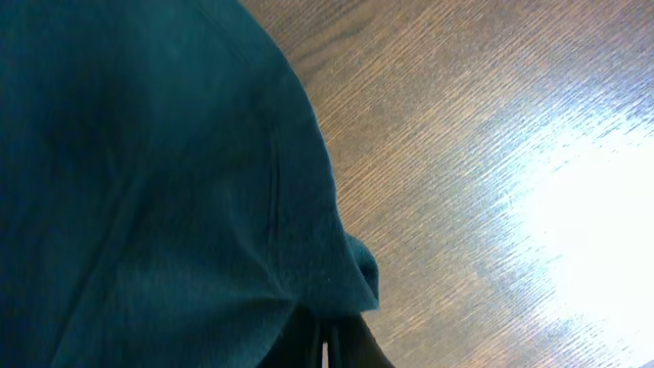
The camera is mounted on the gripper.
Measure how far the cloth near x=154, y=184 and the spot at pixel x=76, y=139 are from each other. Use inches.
2.6
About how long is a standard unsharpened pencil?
About 19 cm (7.5 inches)
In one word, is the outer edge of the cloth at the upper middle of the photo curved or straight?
Curved
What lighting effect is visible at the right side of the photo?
A bright, overexposed glare
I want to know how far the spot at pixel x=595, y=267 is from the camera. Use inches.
8.6
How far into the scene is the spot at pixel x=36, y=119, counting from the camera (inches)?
9.4
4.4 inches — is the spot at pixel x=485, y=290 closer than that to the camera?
no
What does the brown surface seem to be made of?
Wood or wood-look laminate
